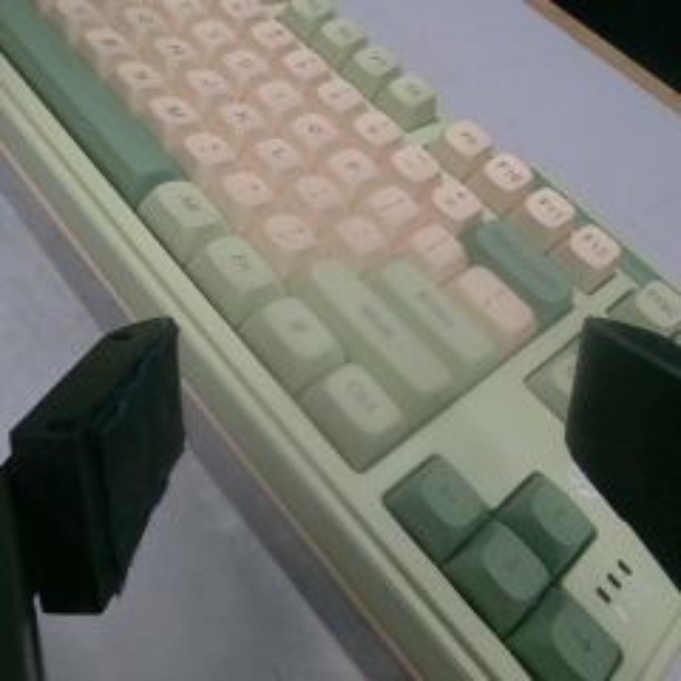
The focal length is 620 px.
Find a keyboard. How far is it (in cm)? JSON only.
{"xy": [375, 268], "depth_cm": 17.5}
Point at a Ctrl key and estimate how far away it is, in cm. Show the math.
Location: (356, 415)
Endpoints: (325, 378), (386, 449)
Size in pixels = √((386 - 325)² + (449 - 378)²) = 94 px
True size ≈ 2.2 cm
Distance = focal length × true size / size in pixels = 620 × 2.2 / 94 = 14.5 cm
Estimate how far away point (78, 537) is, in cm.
6.9
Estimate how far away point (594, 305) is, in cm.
19.3
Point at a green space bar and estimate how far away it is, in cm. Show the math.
Location: (106, 129)
Endpoints: (48, 108), (92, 72)
Size in pixels = √((92 - 48)² + (108 - 72)²) = 57 px
True size ≈ 1.7 cm
Distance = focal length × true size / size in pixels = 620 × 1.7 / 57 = 18.5 cm
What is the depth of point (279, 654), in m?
0.133
